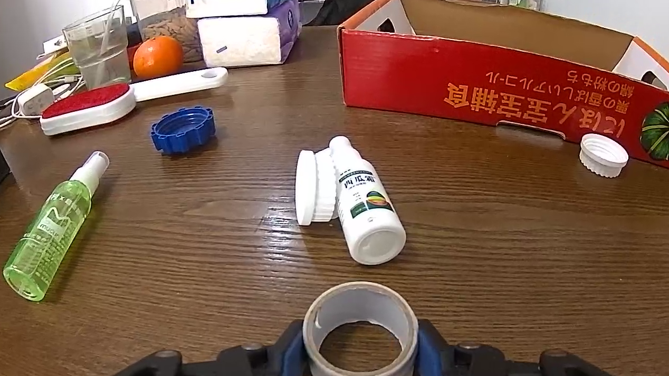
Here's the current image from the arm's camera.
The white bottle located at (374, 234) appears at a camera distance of 19 centimeters.
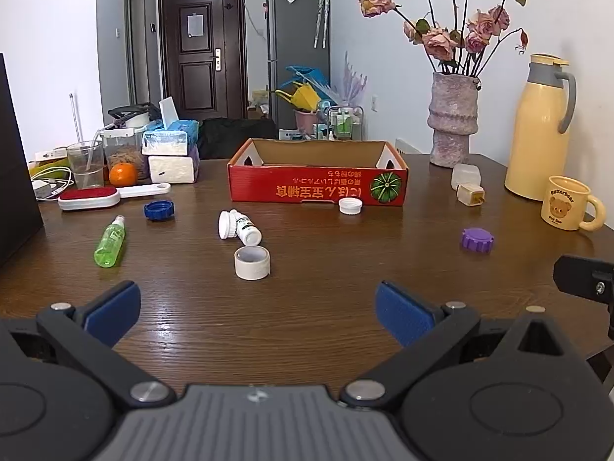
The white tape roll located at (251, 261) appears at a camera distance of 49 centimeters.
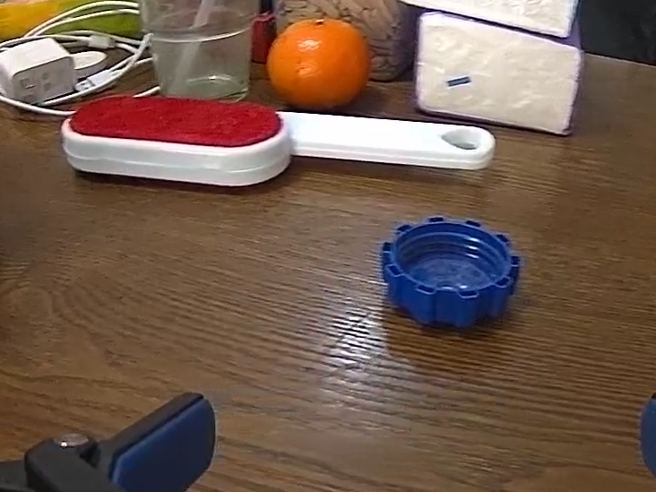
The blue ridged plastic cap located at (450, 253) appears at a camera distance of 29 centimeters.
